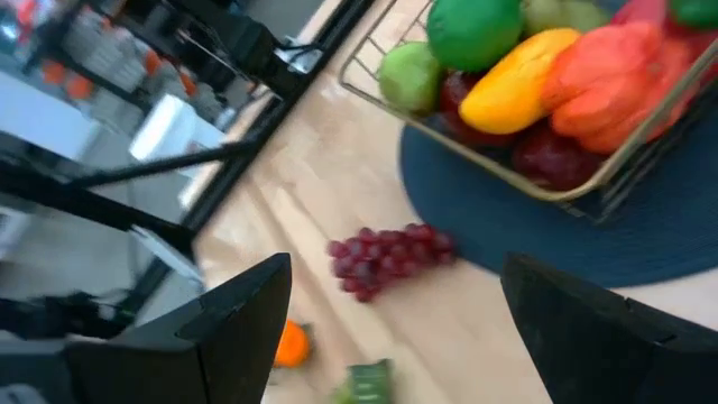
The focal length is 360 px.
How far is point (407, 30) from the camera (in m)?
0.538
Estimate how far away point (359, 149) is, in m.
0.509
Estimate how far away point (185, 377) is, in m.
0.055
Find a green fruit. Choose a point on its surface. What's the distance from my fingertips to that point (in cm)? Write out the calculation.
Where the fingertips would meet: at (395, 266), depth ≈ 10.9 cm
Green fruit: at (475, 27), depth ≈ 26.7 cm
Forward = object depth − fingertip depth = 26.7 − 10.9 = 15.8 cm
Right of the fingertips ≈ 7.4 cm
Down from the fingertips ≈ -14.9 cm
Straight-line distance = √(forward² + right² + down²) = √(15.8² + 7.4² + (-14.9)²) = 22.9 cm
